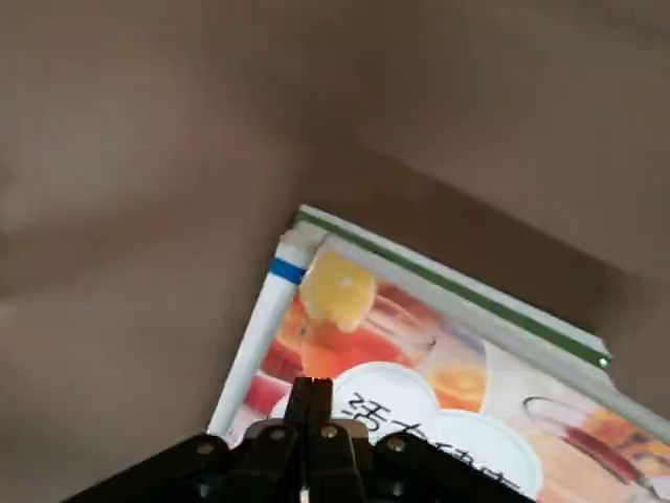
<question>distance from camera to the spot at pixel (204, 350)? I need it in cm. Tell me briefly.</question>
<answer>The spot at pixel (204, 350) lies at roughly 27.0 centimeters from the camera.</answer>
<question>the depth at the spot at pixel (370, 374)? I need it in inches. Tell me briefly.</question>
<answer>From the lens, the spot at pixel (370, 374) is about 7.1 inches away.</answer>
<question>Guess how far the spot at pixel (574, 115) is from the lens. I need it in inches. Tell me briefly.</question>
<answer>The distance from the camera to the spot at pixel (574, 115) is 7.0 inches.</answer>
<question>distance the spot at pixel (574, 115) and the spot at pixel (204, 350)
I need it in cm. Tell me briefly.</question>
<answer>Straight-line distance, the spot at pixel (574, 115) to the spot at pixel (204, 350): 24.8 centimeters.</answer>
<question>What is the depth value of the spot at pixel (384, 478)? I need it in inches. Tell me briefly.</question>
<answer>Measured from the camera, the spot at pixel (384, 478) is 3.9 inches away.</answer>
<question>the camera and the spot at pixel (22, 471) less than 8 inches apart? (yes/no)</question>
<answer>no</answer>
